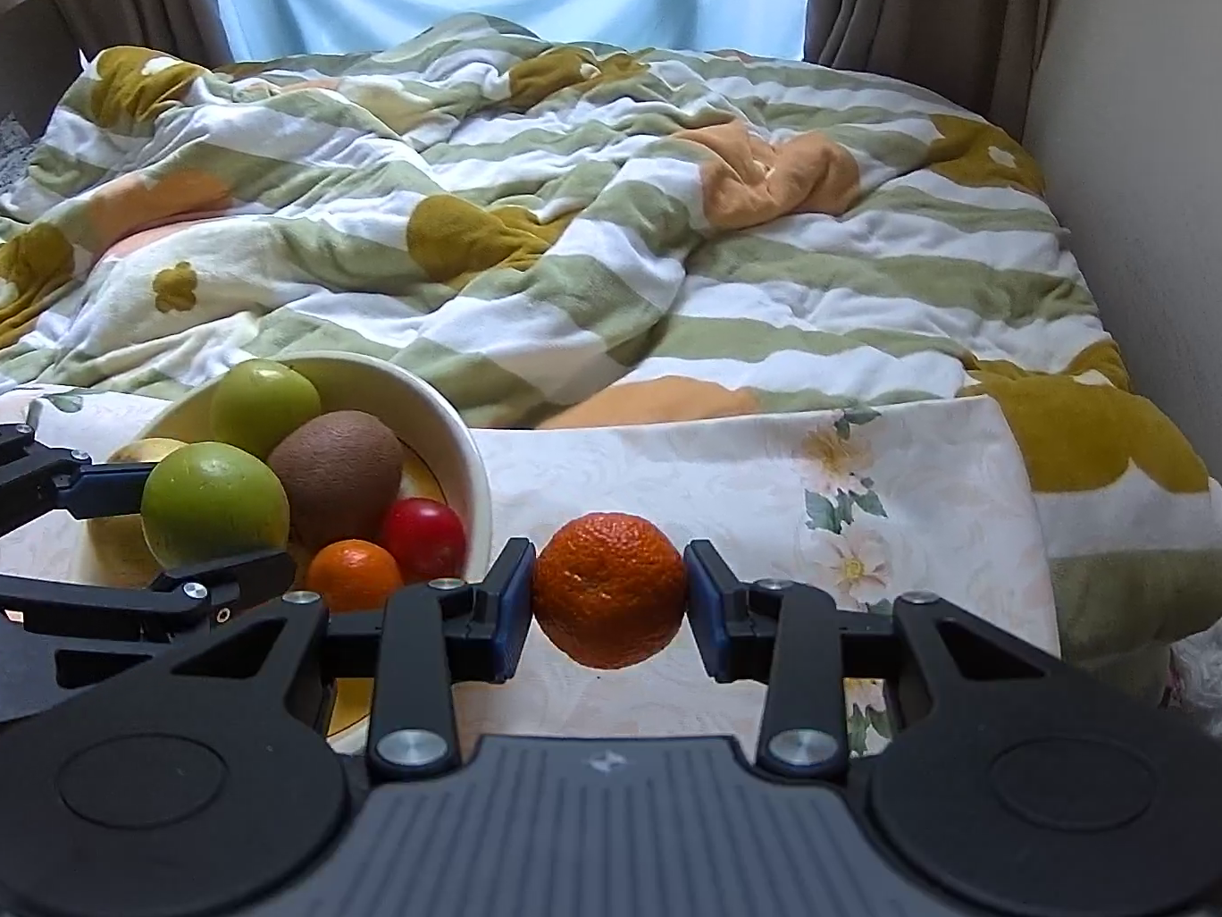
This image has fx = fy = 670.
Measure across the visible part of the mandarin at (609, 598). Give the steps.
True span ≈ 3.1 cm
Opposite edges: (607, 670), (613, 513)
Apparent span = sqrt((613 - 607)^2 + (670 - 513)^2) = 157 px
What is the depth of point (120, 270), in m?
0.655
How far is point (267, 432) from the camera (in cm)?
25.2
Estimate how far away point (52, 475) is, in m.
0.155
